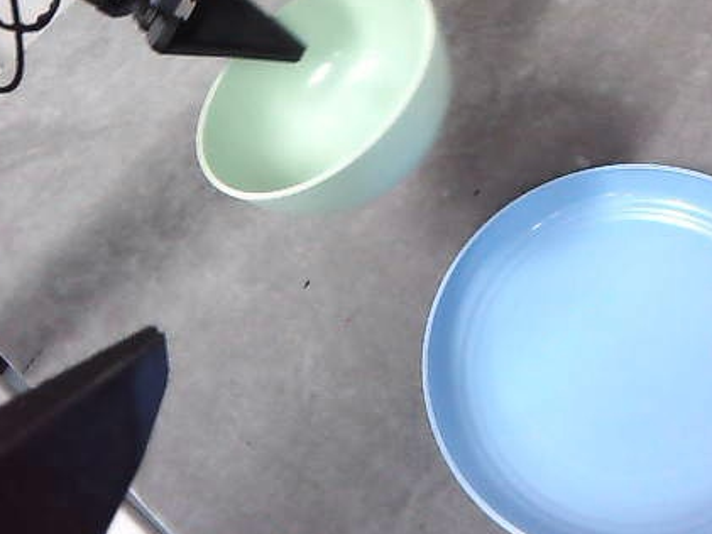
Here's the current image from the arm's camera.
The blue plate at (586, 313) won't move. To reach it, does the green bowl at (318, 134) go up or down in the image? -> down
Would a person carrying the blue plate at (586, 313) over to the green bowl at (318, 134) have to move it toward the right or the left side of the photo? -> left
